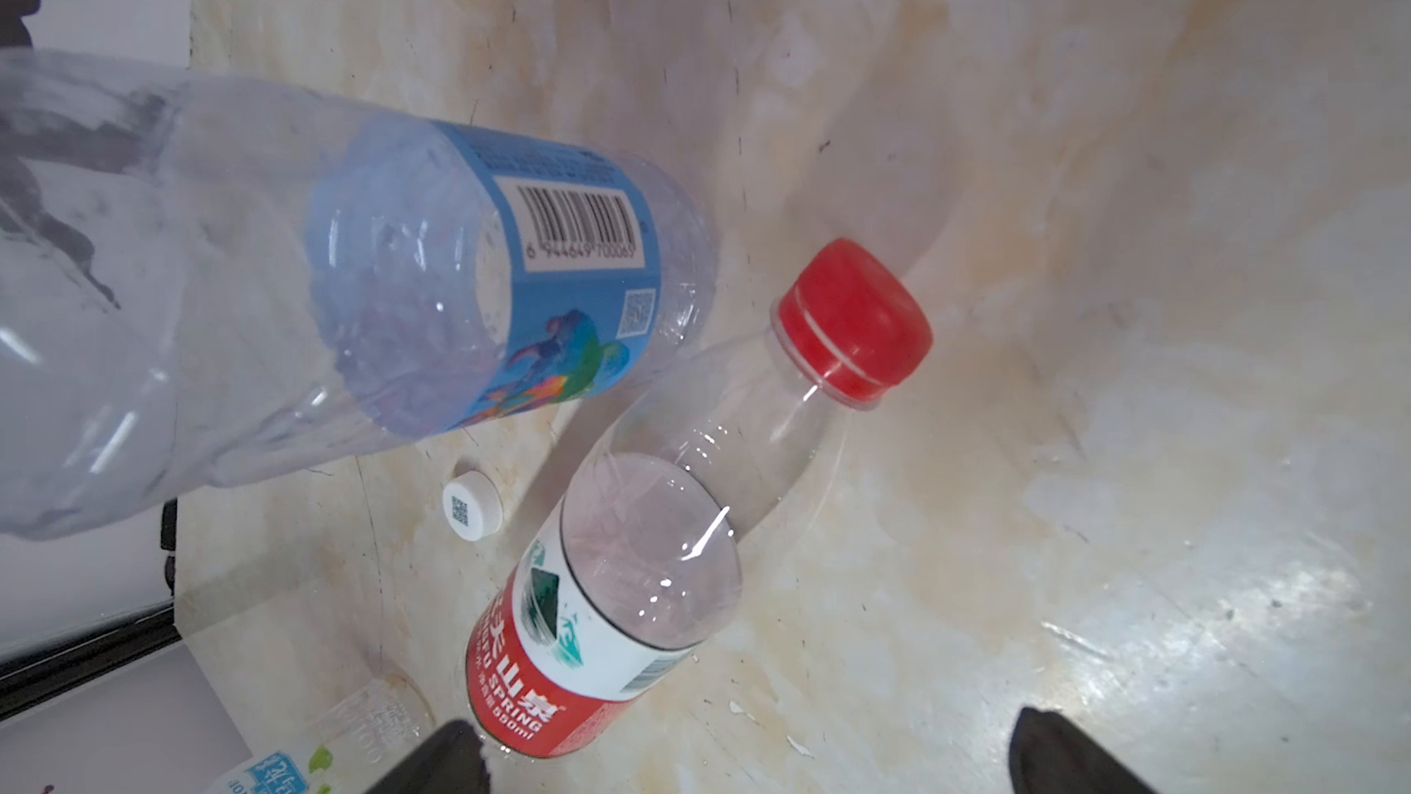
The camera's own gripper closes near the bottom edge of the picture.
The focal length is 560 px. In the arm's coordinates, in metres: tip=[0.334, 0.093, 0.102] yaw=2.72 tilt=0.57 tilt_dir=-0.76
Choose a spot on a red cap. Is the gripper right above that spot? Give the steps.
Red cap: at (850, 317)
Going straight down, the gripper lands at: (908, 534)
Error right in the image ≈ -0.004 m
Error up in the image ≈ 0.064 m
Image right, in the arm's axes = (cos(yaw), sin(yaw)) = (cos(2.72), sin(2.72)) = (-0.912, 0.409)
Image up, in the arm's axes = (-sin(yaw), cos(yaw)) = (-0.409, -0.912)
Move = error right * image right + error up * image up = -0.004 * (-0.912, 0.409) + 0.064 * (-0.409, -0.912) = (-0.023, -0.060) m
Target = tip + move = (0.334, 0.093) + (-0.023, -0.060) = (0.311, 0.033) m
Length of the move = sqrt((-0.023)^2 + (-0.060)^2) = 0.064 m
Lined up (within 0.02 m)? 0.064 >= 0.02, so no
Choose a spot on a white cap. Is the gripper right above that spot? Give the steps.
White cap: at (473, 507)
Going straight down, the gripper lands at: (908, 534)
Error right in the image ≈ -0.196 m
Error up in the image ≈ -0.031 m, ignoring height (the point only appears above the landing spot because of the viewpoint)
Image right, in the arm's axes = (cos(yaw), sin(yaw)) = (cos(2.72), sin(2.72)) = (-0.912, 0.409)
Image up, in the arm's axes = (-sin(yaw), cos(yaw)) = (-0.409, -0.912)
Move = error right * image right + error up * image up = -0.196 * (-0.912, 0.409) + (-0.031) * (-0.409, -0.912) = (0.191, -0.052) m
Target = tip + move = (0.334, 0.093) + (0.191, -0.052) = (0.525, 0.041) m
Length of the move = sqrt(0.191^2 + (-0.052)^2) = 0.198 m
Lined up (within 0.02 m)? 0.198 >= 0.02, so no
